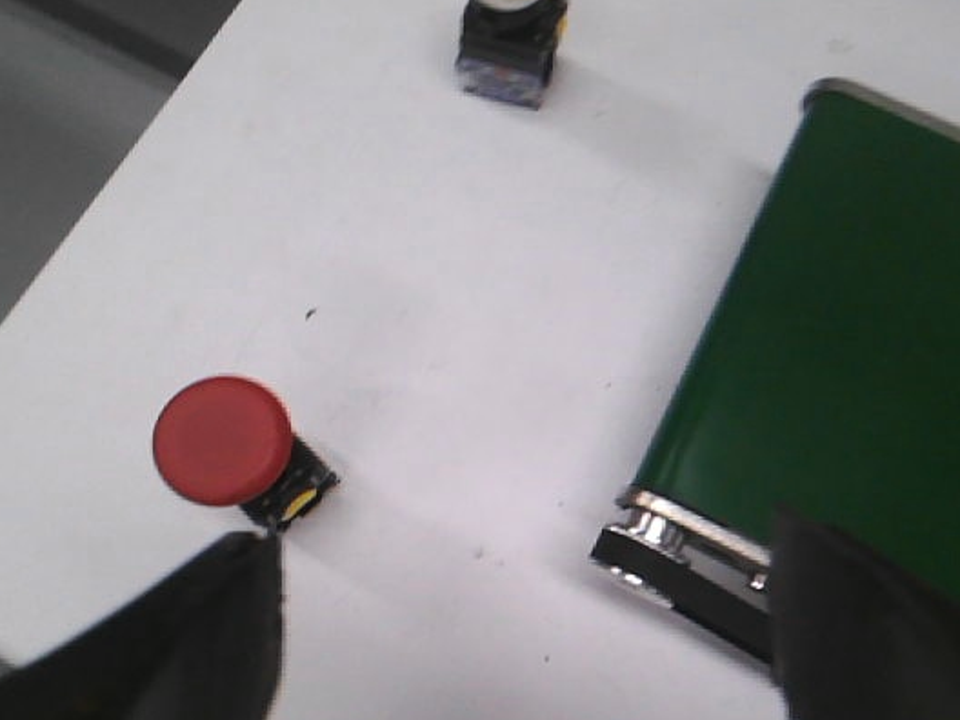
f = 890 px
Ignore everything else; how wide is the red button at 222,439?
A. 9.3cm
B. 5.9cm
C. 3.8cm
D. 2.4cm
C.
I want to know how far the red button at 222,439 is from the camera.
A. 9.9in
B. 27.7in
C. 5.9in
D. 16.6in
A.
